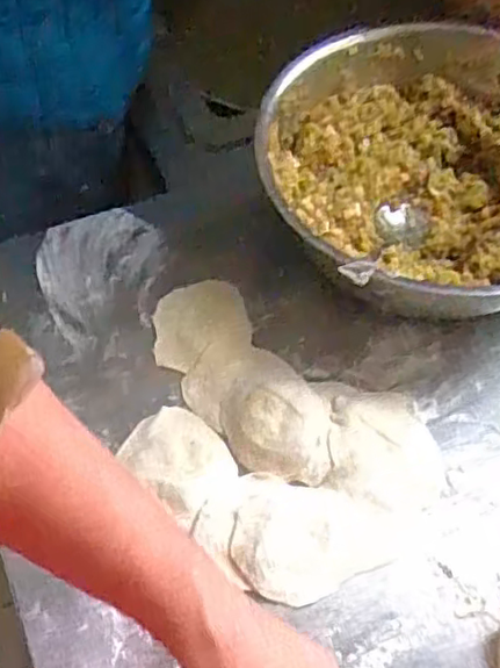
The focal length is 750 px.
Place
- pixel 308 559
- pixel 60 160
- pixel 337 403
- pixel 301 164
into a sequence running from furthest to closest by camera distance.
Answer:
pixel 60 160
pixel 301 164
pixel 337 403
pixel 308 559

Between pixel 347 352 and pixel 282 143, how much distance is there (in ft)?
0.527

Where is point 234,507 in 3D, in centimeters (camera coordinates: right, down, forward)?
(-0.9, 10.8, 46.0)

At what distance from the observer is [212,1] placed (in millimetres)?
642

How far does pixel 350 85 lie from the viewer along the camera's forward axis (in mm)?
602

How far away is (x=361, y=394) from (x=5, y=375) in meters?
0.286

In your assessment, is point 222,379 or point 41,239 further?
point 41,239

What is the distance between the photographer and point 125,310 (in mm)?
554

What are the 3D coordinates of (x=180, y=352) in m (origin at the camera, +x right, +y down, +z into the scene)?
(-0.049, 0.014, 0.529)

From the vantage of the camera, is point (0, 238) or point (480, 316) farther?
point (0, 238)

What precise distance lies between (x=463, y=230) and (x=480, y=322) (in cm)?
7.2

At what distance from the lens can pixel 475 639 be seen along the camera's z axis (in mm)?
419

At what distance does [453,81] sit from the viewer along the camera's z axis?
2.016ft

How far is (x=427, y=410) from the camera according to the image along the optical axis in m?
0.507

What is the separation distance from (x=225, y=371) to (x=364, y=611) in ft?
0.599

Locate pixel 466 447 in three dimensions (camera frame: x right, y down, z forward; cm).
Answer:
(14.3, 7.6, 49.3)

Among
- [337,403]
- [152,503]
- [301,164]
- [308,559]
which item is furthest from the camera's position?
[301,164]

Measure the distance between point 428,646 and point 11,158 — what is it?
481mm

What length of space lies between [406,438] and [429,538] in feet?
0.219

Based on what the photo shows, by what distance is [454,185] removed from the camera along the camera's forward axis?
23.35 inches

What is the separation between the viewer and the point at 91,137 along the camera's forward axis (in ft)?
2.066

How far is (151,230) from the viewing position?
595 millimetres

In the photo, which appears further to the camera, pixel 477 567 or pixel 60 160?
pixel 60 160
